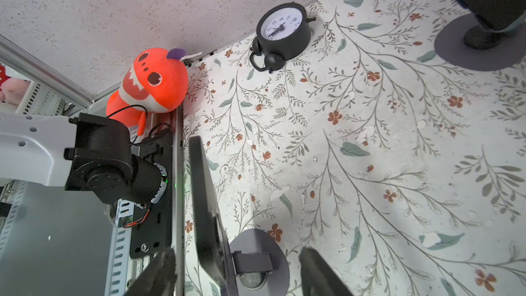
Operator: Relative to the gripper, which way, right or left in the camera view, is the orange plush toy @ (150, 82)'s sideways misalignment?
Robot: Left
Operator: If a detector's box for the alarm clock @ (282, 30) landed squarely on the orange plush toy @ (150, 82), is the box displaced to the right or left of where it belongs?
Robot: Left
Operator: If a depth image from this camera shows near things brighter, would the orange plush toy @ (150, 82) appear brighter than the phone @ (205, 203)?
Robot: No
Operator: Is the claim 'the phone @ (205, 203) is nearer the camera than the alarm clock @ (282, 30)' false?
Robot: No
